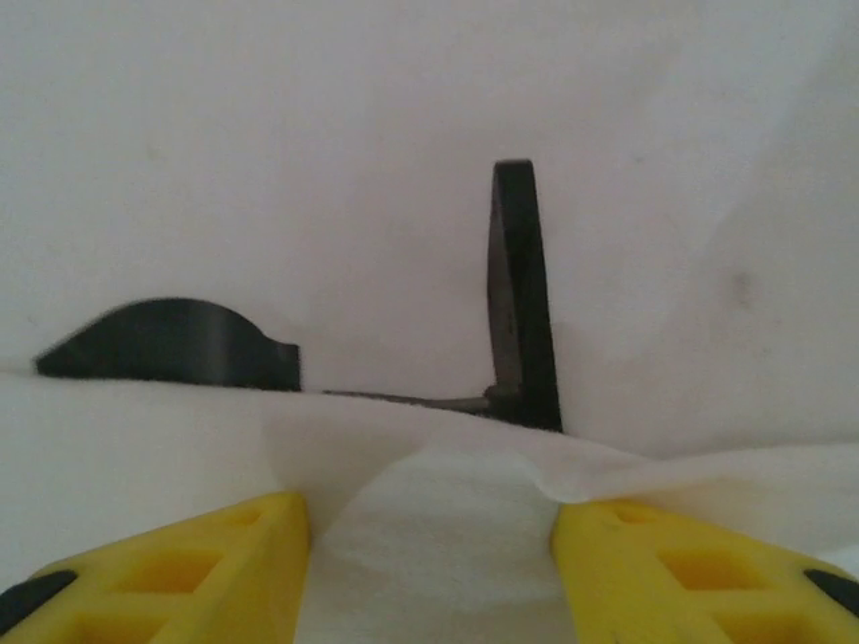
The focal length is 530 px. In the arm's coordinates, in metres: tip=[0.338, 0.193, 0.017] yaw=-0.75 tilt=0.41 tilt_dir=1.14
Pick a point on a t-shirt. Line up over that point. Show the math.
T-shirt: at (430, 523)
Where the gripper would land: (437, 514)
Error right in the image ≈ -0.001 m
Error up in the image ≈ 0.001 m
Image right, in the arm's axes = (cos(yaw), sin(yaw)) = (cos(-0.75), sin(-0.75)) = (0.732, -0.682)
Image up, in the arm's axes = (-sin(yaw), cos(yaw)) = (0.682, 0.732)
Move = error right * image right + error up * image up = -0.001 * (0.732, -0.682) + 0.001 * (0.682, 0.732) = (0.000, 0.001) m
Goal = tip + move = (0.338, 0.193) + (0.000, 0.001) = (0.338, 0.194) m
Length of the move = sqrt(0.000^2 + 0.001^2) = 0.001 m
Lined up before moving (within 0.02 m)? 0.001 < 0.02, so yes
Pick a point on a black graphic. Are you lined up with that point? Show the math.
Black graphic: at (516, 289)
Where the gripper would land: (437, 514)
Error right in the image ≈ 0.013 m
Error up in the image ≈ 0.041 m
Image right, in the arm's axes = (cos(yaw), sin(yaw)) = (cos(-0.75), sin(-0.75)) = (0.732, -0.682)
Image up, in the arm's axes = (-sin(yaw), cos(yaw)) = (0.682, 0.732)
Move = error right * image right + error up * image up = 0.013 * (0.732, -0.682) + 0.041 * (0.682, 0.732) = (0.037, 0.021) m
Goal = tip + move = (0.338, 0.193) + (0.037, 0.021) = (0.375, 0.214) m
Length of the move = sqrt(0.037^2 + 0.021^2) = 0.043 m
Lined up (within 0.02 m)? 0.043 >= 0.02, so no
